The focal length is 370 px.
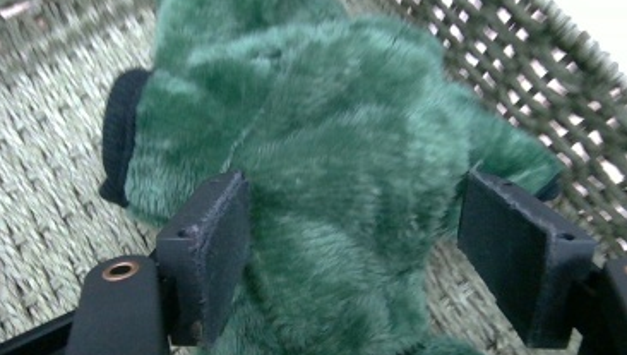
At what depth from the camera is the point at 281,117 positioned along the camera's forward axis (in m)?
0.098

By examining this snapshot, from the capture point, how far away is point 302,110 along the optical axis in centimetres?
9.6

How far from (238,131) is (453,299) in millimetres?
115

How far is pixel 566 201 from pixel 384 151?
0.119m

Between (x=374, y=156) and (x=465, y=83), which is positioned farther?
(x=465, y=83)

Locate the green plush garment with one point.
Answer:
(336, 163)

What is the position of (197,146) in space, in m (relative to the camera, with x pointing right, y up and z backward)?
(-0.032, 0.008, -0.103)

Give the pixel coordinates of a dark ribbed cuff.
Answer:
(119,139)

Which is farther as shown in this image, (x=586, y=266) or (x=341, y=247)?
(x=341, y=247)

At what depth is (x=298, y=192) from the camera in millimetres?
93

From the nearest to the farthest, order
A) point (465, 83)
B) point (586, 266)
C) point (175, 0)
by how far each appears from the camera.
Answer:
point (586, 266)
point (175, 0)
point (465, 83)

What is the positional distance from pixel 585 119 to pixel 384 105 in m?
0.085

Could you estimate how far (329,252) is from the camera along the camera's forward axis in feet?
0.299

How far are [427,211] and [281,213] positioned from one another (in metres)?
0.036

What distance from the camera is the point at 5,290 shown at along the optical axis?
0.163 meters

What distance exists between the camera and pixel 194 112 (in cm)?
10.3

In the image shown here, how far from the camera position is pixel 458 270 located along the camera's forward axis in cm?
15.8

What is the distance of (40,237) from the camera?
0.169 m

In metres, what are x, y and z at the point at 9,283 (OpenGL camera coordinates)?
(-0.132, -0.046, -0.164)
